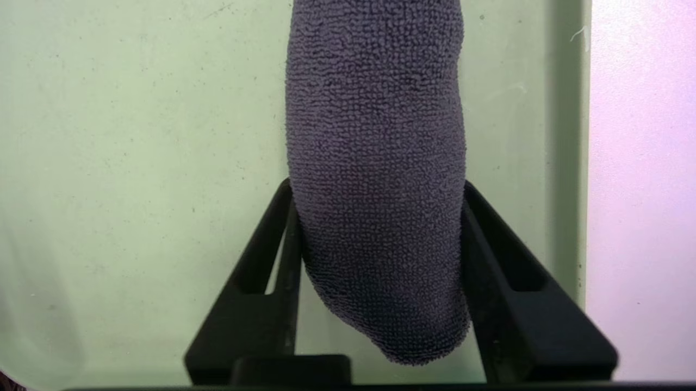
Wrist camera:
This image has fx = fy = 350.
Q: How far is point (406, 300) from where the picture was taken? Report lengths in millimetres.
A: 97
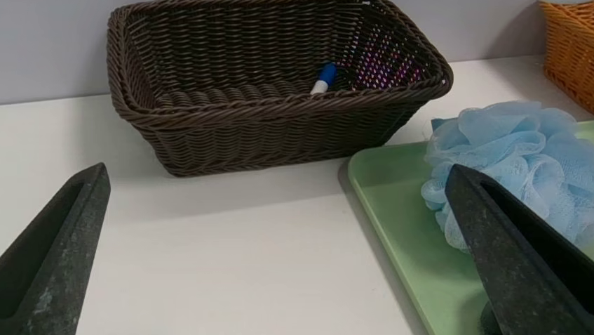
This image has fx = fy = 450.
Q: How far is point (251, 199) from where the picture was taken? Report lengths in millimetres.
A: 417
